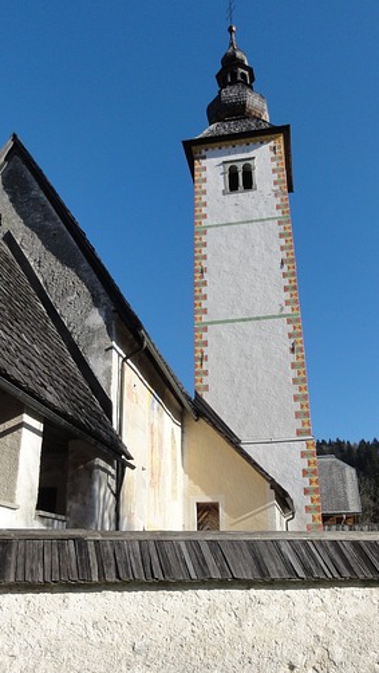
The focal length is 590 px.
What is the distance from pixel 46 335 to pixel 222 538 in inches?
173

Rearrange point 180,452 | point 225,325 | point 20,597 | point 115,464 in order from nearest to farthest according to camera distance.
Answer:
point 20,597 → point 115,464 → point 180,452 → point 225,325

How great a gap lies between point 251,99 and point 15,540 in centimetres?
1989

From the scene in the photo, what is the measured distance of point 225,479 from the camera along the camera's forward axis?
12.4 m

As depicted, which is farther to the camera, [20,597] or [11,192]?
[11,192]

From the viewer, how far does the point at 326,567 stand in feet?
12.6

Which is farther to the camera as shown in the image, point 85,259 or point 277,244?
point 277,244

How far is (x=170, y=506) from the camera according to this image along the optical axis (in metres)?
11.3

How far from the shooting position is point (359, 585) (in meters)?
3.88

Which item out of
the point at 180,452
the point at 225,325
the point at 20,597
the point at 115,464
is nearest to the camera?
the point at 20,597

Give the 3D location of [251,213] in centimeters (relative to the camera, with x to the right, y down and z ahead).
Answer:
(180, -359, 1743)

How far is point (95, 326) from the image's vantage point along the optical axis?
834 cm

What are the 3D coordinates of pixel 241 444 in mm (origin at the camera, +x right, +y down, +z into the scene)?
(1296, 2676, 14581)

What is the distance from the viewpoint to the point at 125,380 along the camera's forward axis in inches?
336

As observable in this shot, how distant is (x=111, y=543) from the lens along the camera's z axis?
3759 millimetres

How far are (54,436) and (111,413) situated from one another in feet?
2.82

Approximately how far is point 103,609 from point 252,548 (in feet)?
3.41

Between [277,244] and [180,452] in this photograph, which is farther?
[277,244]

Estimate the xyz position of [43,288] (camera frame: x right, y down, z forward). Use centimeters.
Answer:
(-217, -70, 882)

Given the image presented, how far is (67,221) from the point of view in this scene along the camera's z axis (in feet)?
30.2

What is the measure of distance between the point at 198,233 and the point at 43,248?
8.85 m

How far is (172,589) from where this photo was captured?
3624mm

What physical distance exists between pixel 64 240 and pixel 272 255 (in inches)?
343
